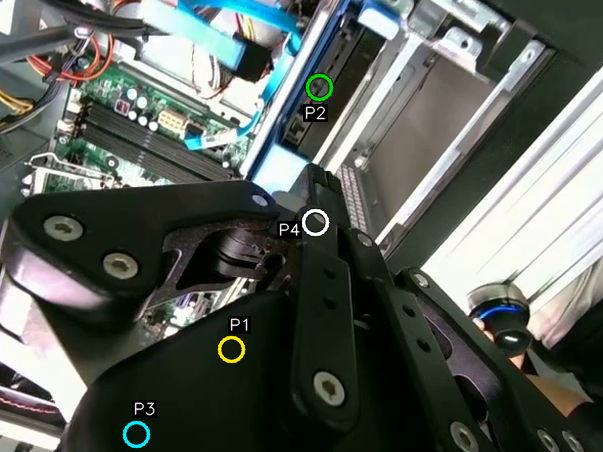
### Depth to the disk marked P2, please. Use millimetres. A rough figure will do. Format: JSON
{"result_mm": 183}

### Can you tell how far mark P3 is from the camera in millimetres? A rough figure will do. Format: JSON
{"result_mm": 53}

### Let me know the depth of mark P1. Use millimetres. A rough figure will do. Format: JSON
{"result_mm": 72}

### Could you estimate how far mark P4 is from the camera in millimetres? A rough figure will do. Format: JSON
{"result_mm": 119}

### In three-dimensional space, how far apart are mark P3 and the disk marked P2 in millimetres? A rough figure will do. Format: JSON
{"result_mm": 161}

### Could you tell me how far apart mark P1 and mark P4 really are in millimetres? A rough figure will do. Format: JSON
{"result_mm": 55}

